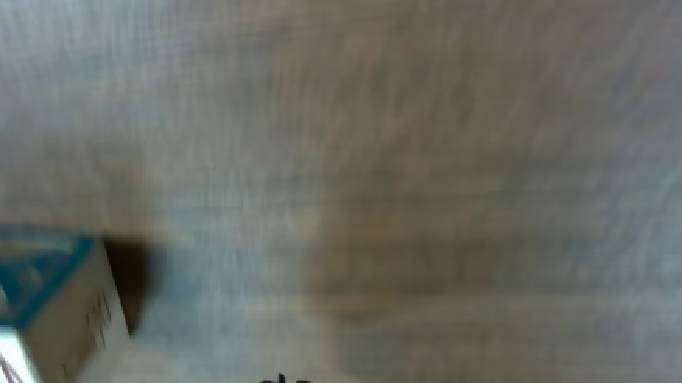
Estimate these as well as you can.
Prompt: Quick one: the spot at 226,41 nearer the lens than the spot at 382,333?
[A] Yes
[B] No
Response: A

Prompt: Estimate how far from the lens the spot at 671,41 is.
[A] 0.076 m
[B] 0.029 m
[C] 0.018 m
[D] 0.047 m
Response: A

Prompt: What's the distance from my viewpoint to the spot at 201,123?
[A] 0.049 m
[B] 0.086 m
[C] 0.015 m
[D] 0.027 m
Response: B

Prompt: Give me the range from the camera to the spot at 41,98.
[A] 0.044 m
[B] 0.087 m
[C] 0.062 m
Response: B

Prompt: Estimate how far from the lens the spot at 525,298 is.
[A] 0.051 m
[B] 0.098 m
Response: B

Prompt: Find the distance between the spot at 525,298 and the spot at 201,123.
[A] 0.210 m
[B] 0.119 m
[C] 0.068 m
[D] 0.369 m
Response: C

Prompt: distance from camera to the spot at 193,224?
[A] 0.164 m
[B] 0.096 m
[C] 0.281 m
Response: B

